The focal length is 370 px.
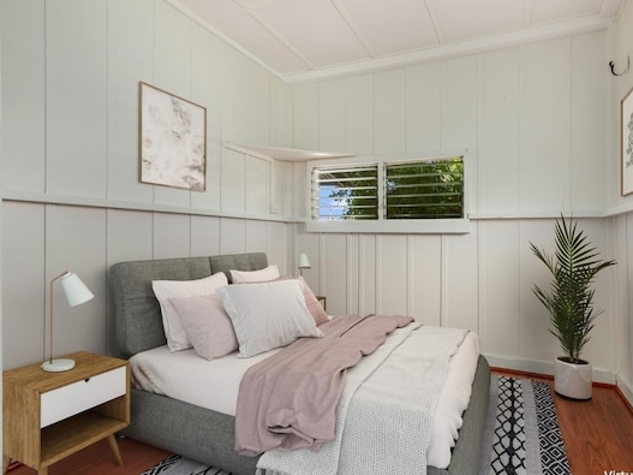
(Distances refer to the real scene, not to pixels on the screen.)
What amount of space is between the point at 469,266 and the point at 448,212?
0.54 metres

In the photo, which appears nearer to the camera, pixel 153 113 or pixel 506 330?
pixel 153 113

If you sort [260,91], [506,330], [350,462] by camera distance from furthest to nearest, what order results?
[260,91]
[506,330]
[350,462]

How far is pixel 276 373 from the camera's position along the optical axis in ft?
5.81

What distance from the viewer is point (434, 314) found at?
11.6ft

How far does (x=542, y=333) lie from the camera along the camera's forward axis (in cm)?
309

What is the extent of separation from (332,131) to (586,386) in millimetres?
3224

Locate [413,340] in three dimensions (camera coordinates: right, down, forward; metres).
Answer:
(0.62, 0.65, 2.32)

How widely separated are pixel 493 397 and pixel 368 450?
165cm

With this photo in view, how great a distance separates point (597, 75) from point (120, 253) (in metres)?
3.89

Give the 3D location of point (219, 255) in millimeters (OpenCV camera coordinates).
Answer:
(-807, 151, 3183)

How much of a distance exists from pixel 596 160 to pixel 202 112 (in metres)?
3.27

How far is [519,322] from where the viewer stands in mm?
3177

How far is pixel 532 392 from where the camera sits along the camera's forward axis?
2.73 m

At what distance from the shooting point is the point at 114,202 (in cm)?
245

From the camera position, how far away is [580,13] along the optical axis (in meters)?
2.84

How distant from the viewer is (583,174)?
2973mm

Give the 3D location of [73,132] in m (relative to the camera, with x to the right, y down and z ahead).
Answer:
(-1.41, -0.61, 2.27)

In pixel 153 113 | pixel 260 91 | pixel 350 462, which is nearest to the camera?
pixel 350 462

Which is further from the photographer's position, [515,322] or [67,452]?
[515,322]

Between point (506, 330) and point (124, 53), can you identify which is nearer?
point (124, 53)

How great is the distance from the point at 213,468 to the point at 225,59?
312 cm

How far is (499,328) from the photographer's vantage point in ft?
10.7
